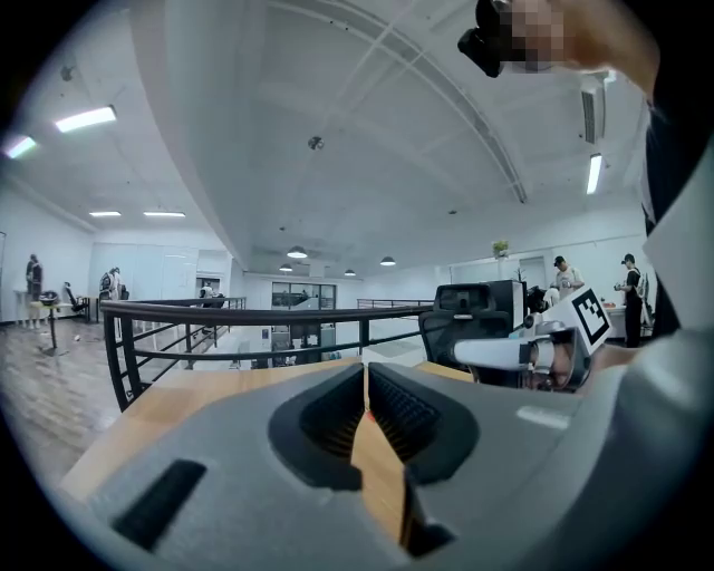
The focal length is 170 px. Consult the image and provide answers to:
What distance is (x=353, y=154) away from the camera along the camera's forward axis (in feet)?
9.145

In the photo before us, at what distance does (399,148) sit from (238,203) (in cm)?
335.0

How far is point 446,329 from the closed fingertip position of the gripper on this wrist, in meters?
0.958

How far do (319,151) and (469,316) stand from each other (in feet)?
11.496

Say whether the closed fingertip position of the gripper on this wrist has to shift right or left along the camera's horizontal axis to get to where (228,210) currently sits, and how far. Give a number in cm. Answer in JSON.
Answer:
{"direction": "left", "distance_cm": 237.5}

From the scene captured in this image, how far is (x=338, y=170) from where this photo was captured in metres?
3.177

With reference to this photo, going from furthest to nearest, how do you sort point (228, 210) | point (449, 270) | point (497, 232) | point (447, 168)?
point (449, 270) > point (497, 232) > point (447, 168) > point (228, 210)

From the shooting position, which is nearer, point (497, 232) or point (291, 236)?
point (497, 232)

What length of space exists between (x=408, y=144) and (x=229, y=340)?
214.13 inches

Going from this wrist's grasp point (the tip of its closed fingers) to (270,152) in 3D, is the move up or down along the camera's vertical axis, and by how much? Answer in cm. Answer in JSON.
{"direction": "up", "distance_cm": 247.9}

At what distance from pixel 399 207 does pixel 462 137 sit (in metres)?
2.530

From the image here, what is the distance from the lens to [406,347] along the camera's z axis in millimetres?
816

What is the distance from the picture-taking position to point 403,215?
498.7 cm

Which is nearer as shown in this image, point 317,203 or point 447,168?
point 447,168

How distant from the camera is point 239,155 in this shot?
1.955 metres

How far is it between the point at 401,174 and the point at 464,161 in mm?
1390

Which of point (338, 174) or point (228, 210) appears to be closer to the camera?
point (228, 210)

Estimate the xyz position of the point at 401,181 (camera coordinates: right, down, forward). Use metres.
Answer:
(0.872, -2.355, 3.539)

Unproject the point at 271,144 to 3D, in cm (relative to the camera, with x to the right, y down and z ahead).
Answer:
(-162.5, -245.2, 228.2)

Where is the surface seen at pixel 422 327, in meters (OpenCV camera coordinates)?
(0.369, 0.282, 1.011)

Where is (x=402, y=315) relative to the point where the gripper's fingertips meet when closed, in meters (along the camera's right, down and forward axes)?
(0.299, 0.206, 1.199)

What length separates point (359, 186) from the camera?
12.268 feet

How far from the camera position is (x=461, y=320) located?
85.4cm

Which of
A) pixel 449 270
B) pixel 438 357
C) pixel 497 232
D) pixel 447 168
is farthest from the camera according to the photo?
pixel 449 270

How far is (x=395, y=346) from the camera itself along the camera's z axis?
0.836m

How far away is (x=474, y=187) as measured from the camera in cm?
350.0

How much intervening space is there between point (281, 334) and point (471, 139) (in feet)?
27.290
